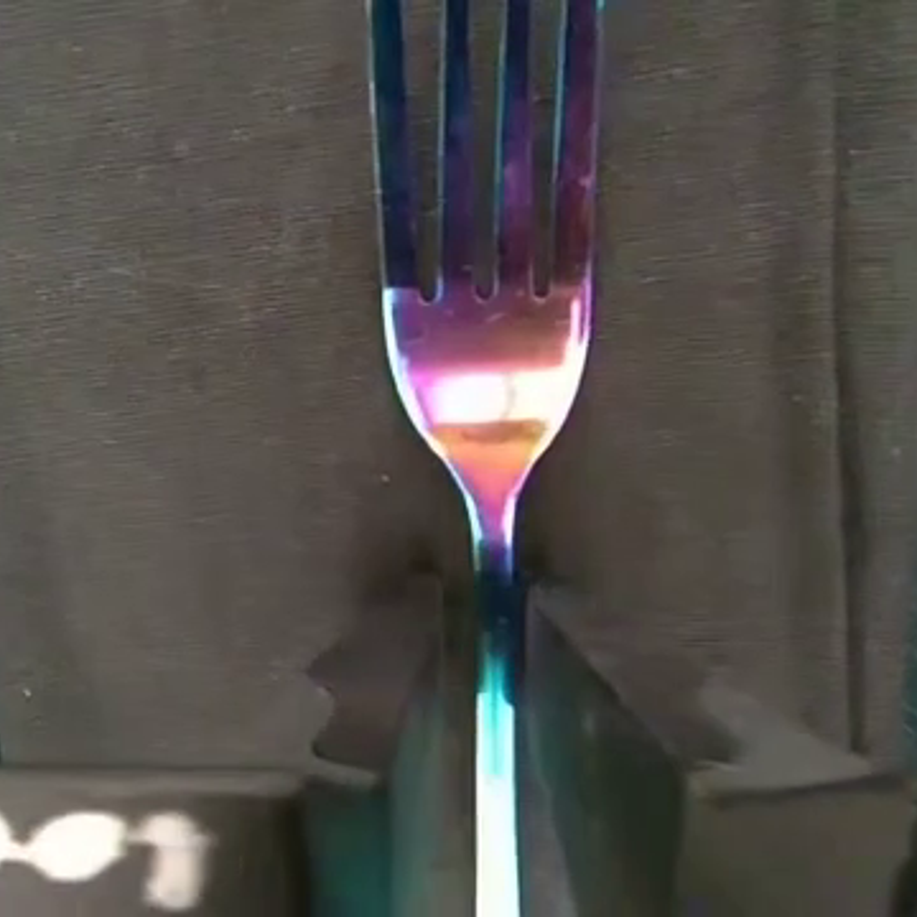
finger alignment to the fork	Left 0.1 in and up 1.5 in
